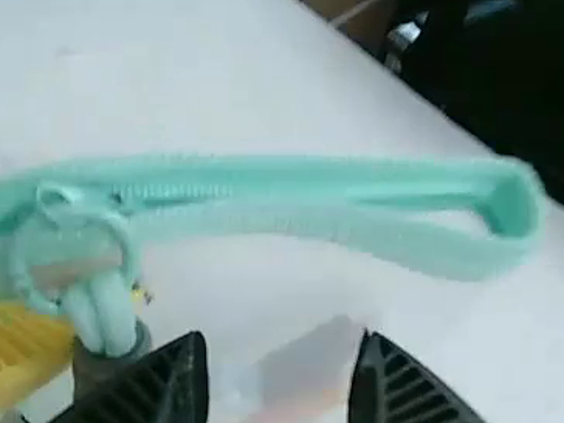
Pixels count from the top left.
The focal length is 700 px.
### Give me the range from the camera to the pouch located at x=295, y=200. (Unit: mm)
Approximately 145 mm.

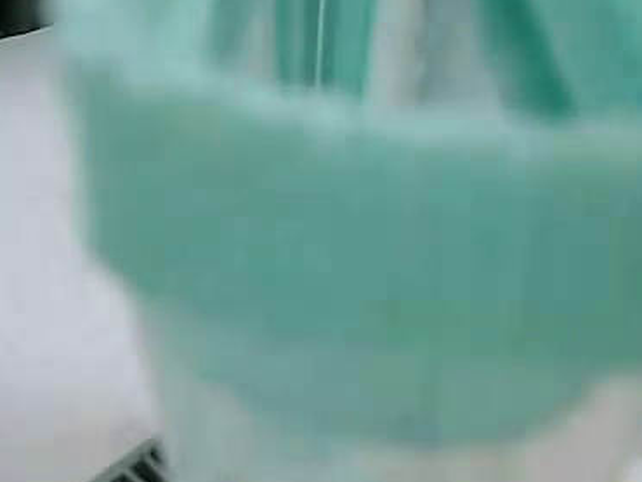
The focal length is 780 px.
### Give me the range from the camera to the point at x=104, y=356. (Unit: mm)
Approximately 282 mm.

